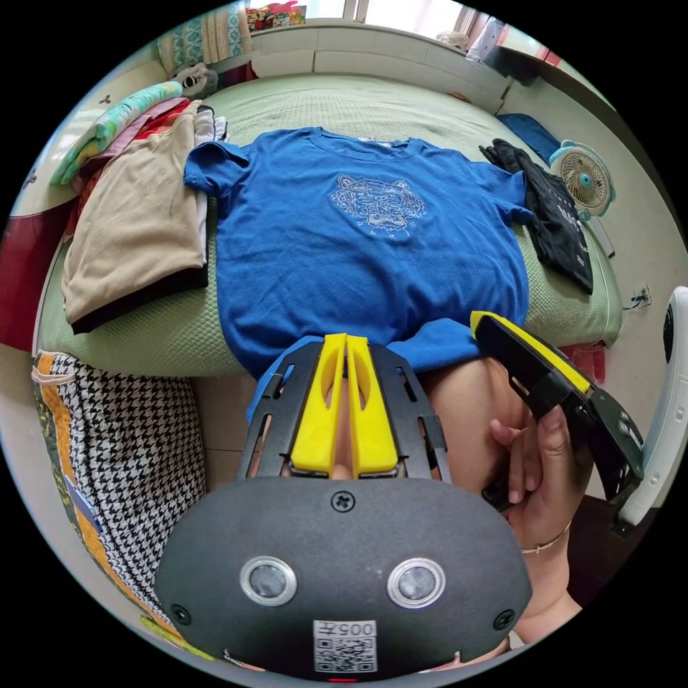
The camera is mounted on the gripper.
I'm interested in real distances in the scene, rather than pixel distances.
how far between the spot at (208, 232) and the spot at (241, 274)
8.5 cm or so.
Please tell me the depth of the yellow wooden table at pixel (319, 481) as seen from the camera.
No yellow wooden table in view, so I can't say.
Distance between the blue t-shirt at pixel (358, 244) and the spot at (340, 221) please
That's roughly 4.0 cm.
